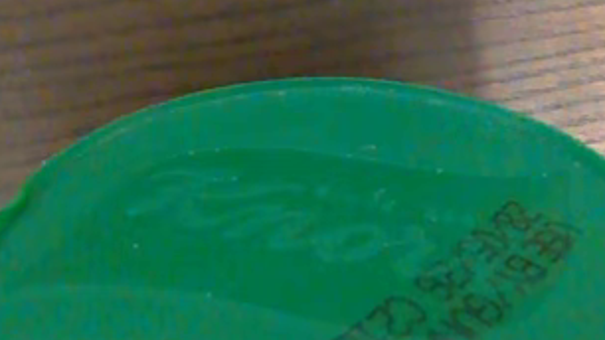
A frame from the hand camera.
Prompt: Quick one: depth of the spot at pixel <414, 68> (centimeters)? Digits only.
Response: 11.2

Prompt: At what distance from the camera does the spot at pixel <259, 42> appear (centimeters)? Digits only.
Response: 10.7

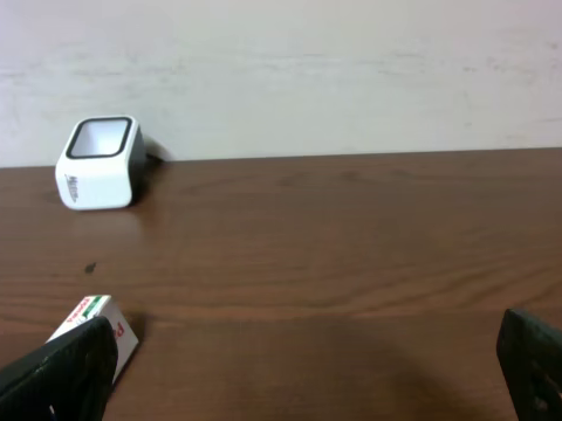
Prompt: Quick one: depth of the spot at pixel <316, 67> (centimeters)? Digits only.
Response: 55.1

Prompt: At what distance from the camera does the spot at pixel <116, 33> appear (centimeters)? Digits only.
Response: 53.2

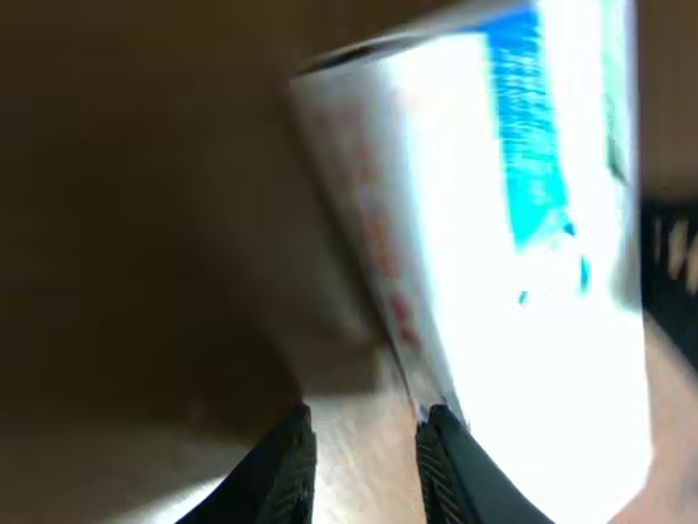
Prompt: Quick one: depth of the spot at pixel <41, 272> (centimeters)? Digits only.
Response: 7.1

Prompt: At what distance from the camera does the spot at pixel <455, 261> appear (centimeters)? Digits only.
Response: 8.9

